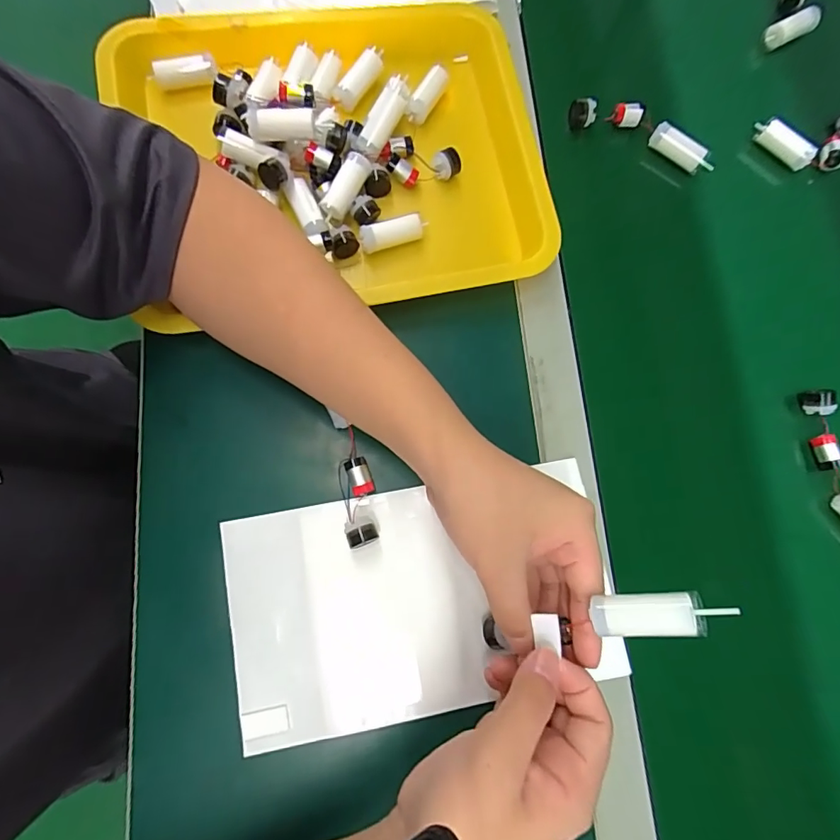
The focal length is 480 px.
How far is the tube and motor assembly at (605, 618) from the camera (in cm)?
27.1
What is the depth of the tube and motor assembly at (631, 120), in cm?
43.0
